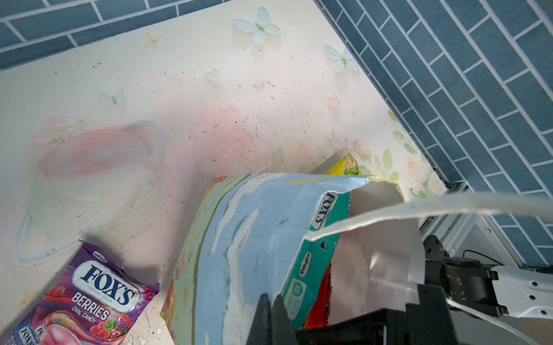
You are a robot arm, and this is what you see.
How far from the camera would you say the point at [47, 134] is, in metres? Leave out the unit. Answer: 0.310
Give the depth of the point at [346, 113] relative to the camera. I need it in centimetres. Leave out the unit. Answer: 51.4
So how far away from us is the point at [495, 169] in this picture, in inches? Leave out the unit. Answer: 20.5
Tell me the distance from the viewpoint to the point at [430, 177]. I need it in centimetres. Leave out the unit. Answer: 55.5
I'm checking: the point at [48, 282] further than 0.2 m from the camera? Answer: Yep.
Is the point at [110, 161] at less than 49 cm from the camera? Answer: Yep.
